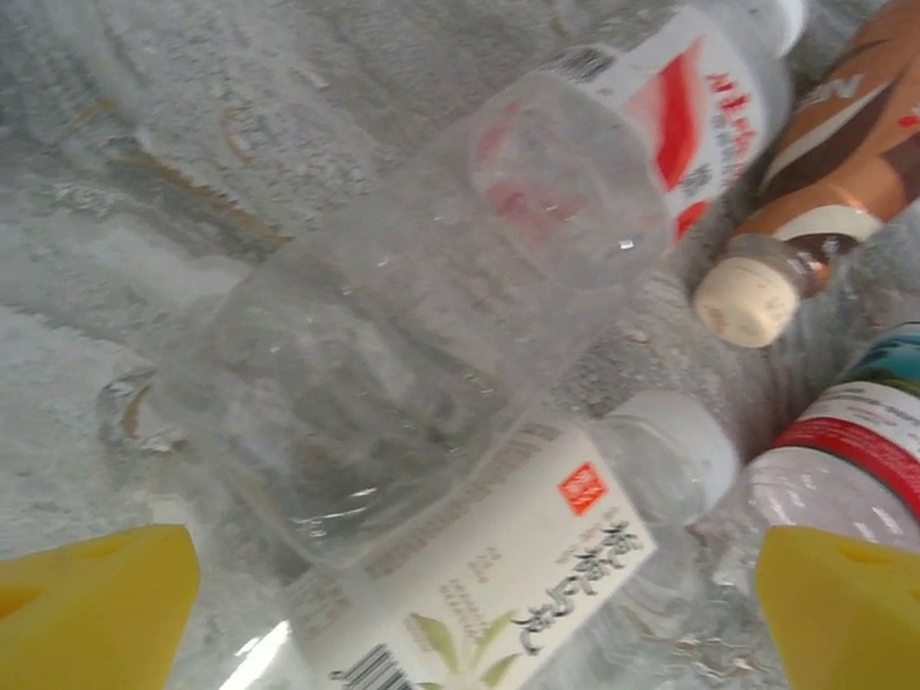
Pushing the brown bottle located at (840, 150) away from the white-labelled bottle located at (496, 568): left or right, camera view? right
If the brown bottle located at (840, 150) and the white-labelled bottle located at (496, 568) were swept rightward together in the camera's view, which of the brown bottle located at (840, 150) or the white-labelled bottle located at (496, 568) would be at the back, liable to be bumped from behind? the white-labelled bottle
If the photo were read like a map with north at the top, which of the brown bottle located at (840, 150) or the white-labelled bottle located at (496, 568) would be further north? the brown bottle
